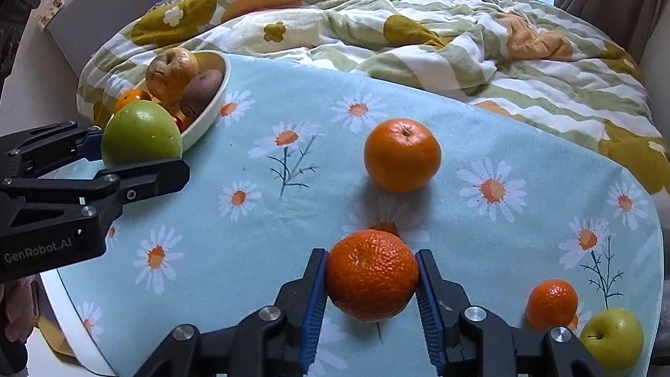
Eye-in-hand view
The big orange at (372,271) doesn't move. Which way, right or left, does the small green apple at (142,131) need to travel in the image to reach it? Right.
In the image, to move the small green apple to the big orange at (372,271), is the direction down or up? Down.
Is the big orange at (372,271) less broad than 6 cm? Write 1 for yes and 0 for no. 1
